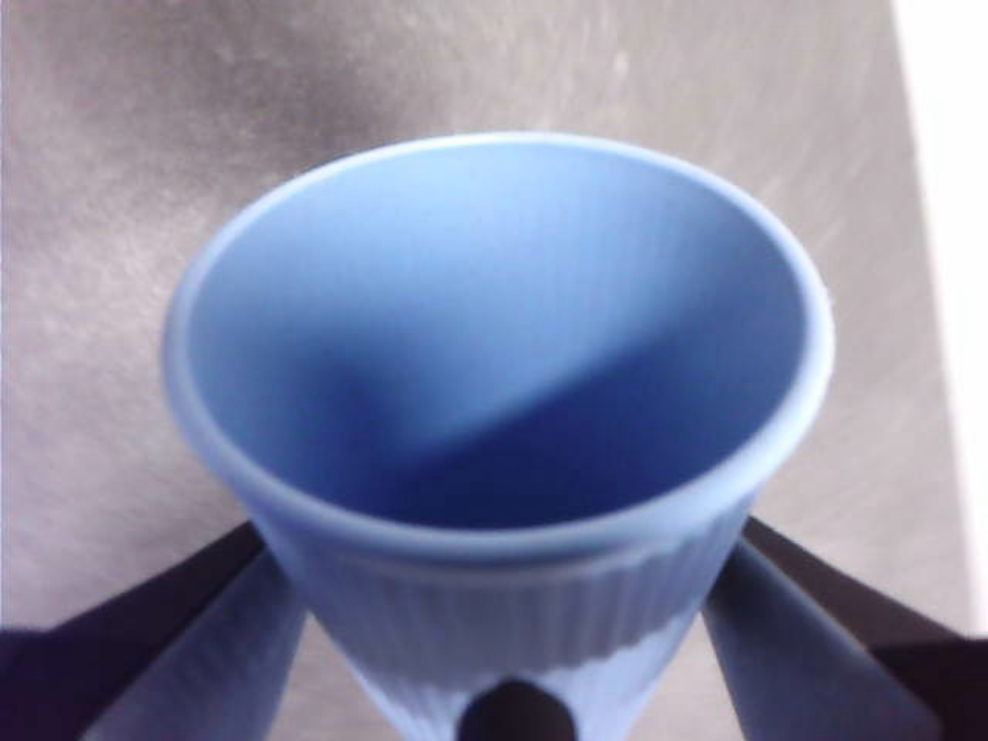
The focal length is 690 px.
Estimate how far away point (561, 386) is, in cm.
13.0
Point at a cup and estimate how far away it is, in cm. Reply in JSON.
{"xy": [494, 386], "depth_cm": 13.2}
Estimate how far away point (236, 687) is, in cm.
10.1
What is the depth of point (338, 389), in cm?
11.3
